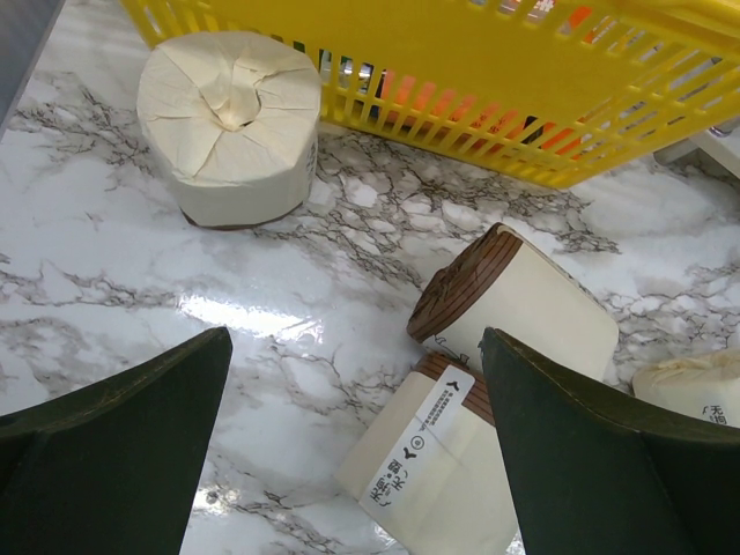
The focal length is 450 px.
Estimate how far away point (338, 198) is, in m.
0.398
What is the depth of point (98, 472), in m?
0.081
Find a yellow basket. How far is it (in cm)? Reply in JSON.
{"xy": [525, 91], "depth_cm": 29.3}
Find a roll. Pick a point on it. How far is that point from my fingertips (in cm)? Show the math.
Where the fingertips would meet: at (353, 340), depth ≈ 14.9 cm
Roll: at (229, 101), depth ≈ 28.9 cm
Ahead = object depth − fingertip depth = 28.9 − 14.9 = 14.0 cm
Right of the fingertips ≈ -8.6 cm
Down from the fingertips ≈ -13.6 cm
Distance = √(ahead² + right² + down²) = √(14.0² + (-8.6)² + (-13.6)²) = 21.3 cm
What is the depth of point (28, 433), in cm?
6.8
